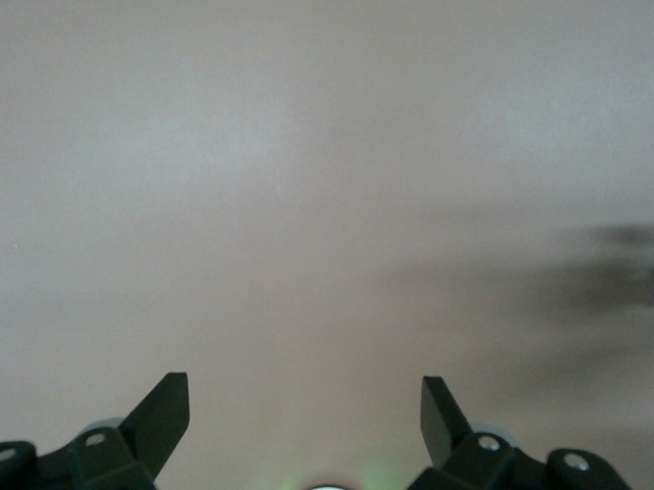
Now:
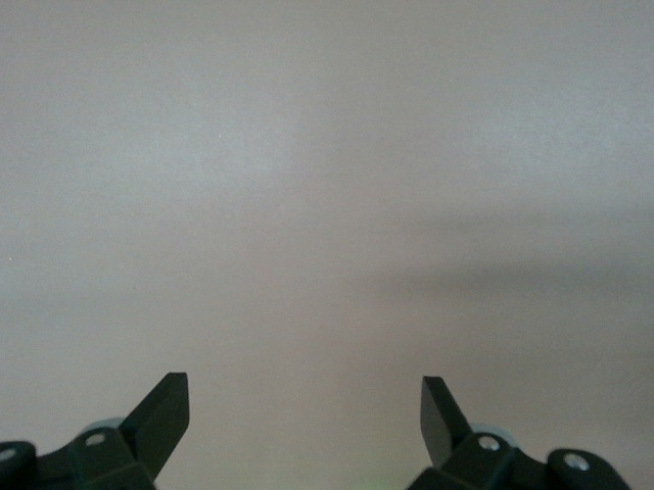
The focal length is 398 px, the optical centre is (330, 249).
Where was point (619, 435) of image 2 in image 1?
[618, 405]
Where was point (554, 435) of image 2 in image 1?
[553, 407]
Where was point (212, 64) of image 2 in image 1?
[205, 47]
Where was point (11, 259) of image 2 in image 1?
[16, 246]
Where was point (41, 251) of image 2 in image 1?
[45, 238]
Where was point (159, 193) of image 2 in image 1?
[158, 177]
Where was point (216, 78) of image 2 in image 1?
[209, 60]
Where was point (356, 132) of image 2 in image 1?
[350, 110]
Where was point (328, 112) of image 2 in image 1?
[322, 91]
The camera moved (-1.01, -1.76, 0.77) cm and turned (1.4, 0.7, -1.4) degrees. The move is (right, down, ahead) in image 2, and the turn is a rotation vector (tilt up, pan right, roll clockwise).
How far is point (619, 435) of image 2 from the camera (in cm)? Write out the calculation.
Match in image 1: (618, 405)
Lens distortion: small
Corrected for the turn = (618, 405) rotated by (-1.4, -0.7, 1.4) degrees = (610, 422)
Parallax in y = 422 - 435 = -13 px
Pixels from centre = 422 - 249 = 173 px
Depth = (focal length · move down - pixels from centre · move ahead) / parallax = (398 · (-1.76) - 173 · 0.77) / (-13) = (-700.48 - 133.21) / (-13) = -833.69 / (-13) = 64.1 cm
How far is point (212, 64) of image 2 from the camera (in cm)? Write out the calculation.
Match in image 1: (205, 47)
Lens distortion: small
Corrected for the turn = (205, 47) rotated by (-1.4, -0.7, 1.4) degrees = (206, 55)
Parallax in y = 55 - 64 = -9 px, too small to triangulate
Depth ≈ 55.5 cm
